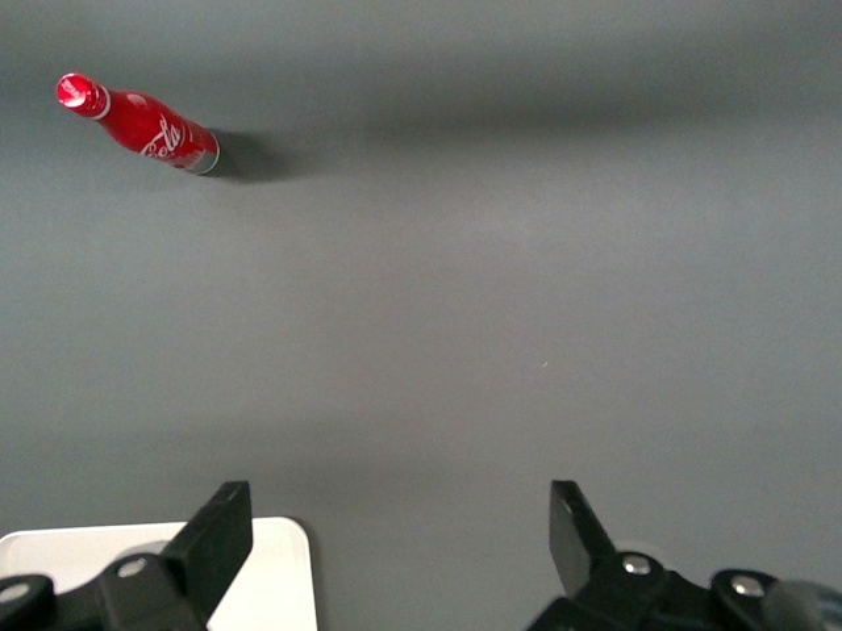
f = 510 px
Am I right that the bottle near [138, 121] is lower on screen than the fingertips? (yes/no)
No
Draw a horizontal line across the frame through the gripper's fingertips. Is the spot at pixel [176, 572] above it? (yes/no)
No
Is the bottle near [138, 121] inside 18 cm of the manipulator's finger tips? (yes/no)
No
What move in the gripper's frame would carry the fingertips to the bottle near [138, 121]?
Left by 24.2 cm, then up by 18.5 cm, then forward by 30.6 cm
